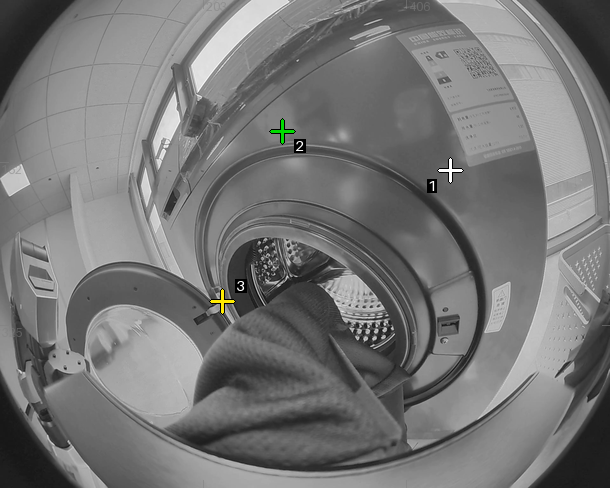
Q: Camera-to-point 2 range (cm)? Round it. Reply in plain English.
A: The range from the camera to point 2 is 12 cm.
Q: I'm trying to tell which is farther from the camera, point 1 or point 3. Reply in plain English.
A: In this photo, of point 1 and point 3, the more distant one is point 3.
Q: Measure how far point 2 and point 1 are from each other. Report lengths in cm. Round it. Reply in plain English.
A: The estimated distance from point 1 to point 2 is 13 cm.
